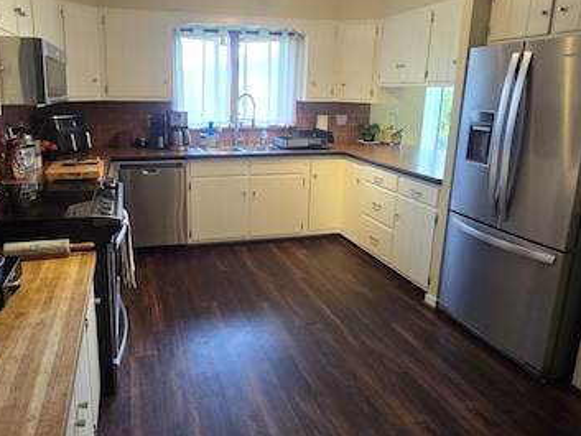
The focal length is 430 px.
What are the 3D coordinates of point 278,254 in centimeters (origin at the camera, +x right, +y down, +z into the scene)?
(-14, 31, 395)

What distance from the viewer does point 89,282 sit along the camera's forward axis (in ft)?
4.81

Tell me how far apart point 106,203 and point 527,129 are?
2.18m

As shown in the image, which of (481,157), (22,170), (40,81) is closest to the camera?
(40,81)

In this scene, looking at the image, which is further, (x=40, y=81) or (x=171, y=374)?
(x=171, y=374)

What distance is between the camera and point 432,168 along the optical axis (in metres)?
3.40

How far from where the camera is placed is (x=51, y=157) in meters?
3.11

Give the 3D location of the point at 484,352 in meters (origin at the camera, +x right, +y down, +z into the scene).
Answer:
(1.11, 0.77, 2.72)

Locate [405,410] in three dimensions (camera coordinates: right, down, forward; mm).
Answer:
(523, 903, 2179)

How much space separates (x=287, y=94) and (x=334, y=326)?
2.58 m

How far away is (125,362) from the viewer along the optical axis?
7.58 feet

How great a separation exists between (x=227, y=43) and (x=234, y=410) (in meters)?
3.38

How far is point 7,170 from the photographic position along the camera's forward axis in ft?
7.29

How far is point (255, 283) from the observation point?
334cm

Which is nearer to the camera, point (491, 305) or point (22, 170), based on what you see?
point (22, 170)

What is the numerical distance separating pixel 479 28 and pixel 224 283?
2460 millimetres

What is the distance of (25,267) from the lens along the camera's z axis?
150 centimetres

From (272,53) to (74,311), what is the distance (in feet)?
12.1

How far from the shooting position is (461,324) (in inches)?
116

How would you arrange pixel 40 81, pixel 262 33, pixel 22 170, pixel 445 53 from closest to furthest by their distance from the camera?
pixel 40 81 < pixel 22 170 < pixel 445 53 < pixel 262 33

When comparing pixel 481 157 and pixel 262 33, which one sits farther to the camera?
pixel 262 33

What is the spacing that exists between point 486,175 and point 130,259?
2.11m

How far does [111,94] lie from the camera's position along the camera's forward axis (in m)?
3.68
